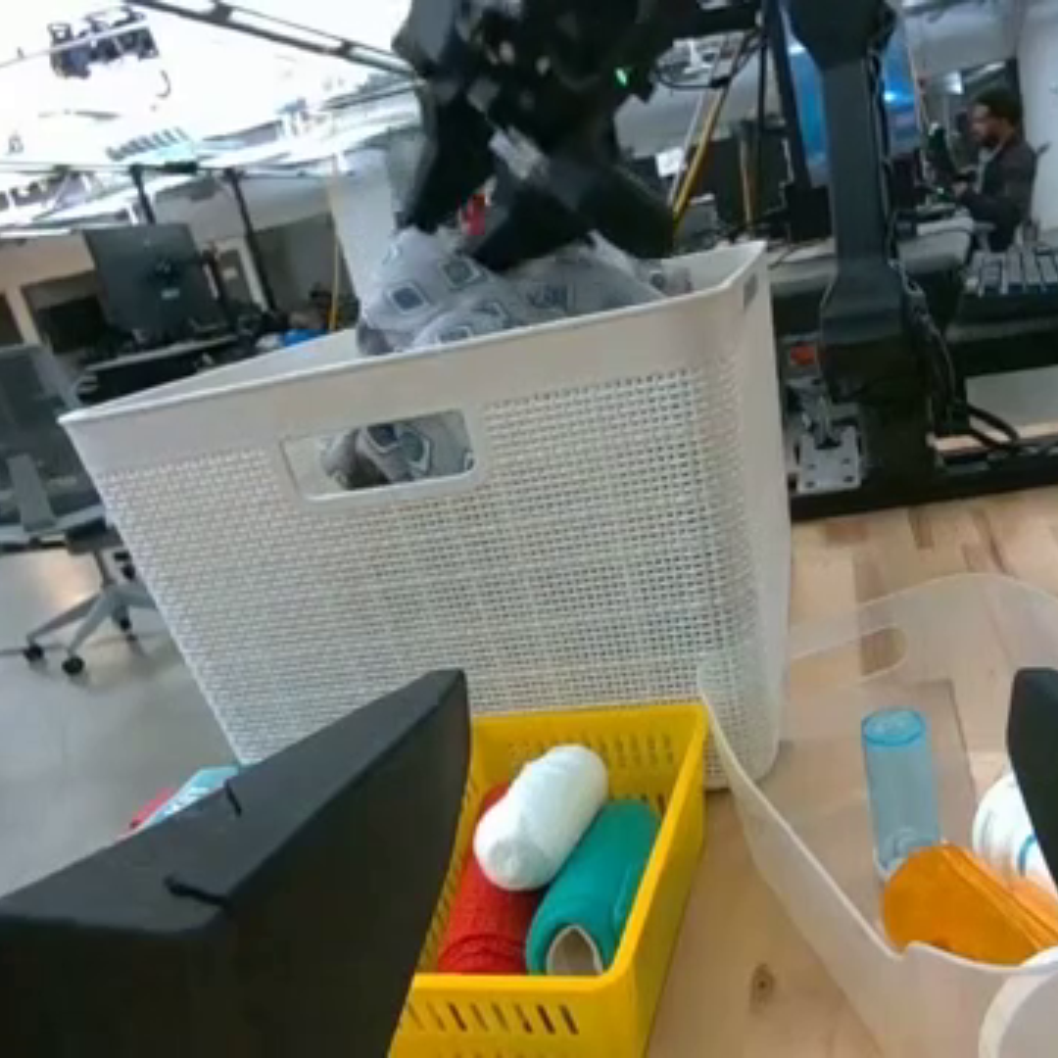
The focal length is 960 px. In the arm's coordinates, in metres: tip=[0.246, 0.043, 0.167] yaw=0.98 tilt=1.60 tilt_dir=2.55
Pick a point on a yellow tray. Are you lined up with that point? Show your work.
Yellow tray: at (468, 1015)
Where the gripper would land if it went straight down: below the image
Offset right in the image ≈ -0.100 m
Offset up in the image ≈ 0.123 m
Image right, in the arm's axes = (cos(yaw), sin(yaw)) = (cos(0.98), sin(0.98)) = (0.557, 0.830)
Image up, in the arm's axes = (-sin(yaw), cos(yaw)) = (-0.830, 0.557)
Move = offset right · image right + offset up · image up = -0.100 · (0.557, 0.830) + 0.123 · (-0.830, 0.557) = (-0.158, -0.014) m
New position = tip + move = (0.246, 0.043) + (-0.158, -0.014) = (0.088, 0.029) m
Length of the move = √((-0.158)² + (-0.014)²) = 0.159 m
Lined up (within 0.02 m)? 0.159 ≥ 0.02, so no
